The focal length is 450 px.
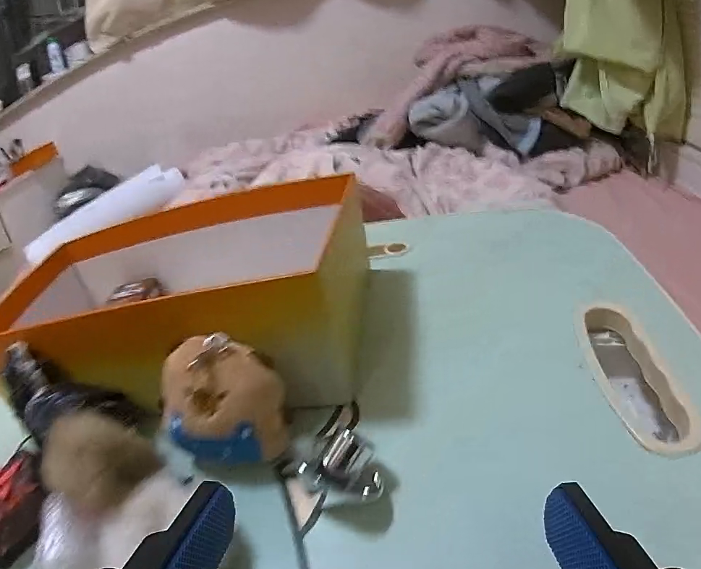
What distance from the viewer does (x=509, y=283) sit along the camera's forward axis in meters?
0.248

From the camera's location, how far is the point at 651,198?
74.0 cm

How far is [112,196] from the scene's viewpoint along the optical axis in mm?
1131

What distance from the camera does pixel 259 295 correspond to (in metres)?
0.158

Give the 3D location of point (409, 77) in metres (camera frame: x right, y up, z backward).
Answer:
(0.168, 0.653, -1.277)

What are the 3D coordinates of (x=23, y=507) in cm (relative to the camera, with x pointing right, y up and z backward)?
(-14.9, -8.8, -13.9)

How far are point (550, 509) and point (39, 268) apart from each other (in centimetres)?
34.2

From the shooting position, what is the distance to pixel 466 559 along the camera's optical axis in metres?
0.116

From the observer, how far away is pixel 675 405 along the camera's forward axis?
0.483 feet

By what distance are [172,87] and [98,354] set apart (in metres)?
1.406

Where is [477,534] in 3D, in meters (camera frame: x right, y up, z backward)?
(0.041, -0.080, -0.123)

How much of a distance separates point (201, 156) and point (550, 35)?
3.713ft

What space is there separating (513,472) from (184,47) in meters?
1.512

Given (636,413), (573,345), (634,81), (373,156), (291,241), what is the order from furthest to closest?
(634,81)
(373,156)
(291,241)
(573,345)
(636,413)

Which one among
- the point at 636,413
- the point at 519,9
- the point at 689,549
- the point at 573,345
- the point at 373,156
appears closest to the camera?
the point at 689,549

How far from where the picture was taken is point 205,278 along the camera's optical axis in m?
0.296

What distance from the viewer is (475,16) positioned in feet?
3.812

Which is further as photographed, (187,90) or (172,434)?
(187,90)

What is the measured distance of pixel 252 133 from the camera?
1386 mm

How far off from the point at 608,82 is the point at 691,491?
969mm

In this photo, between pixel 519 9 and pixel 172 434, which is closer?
pixel 172 434

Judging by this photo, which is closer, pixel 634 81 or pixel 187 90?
pixel 634 81

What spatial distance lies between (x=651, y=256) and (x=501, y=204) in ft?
0.811
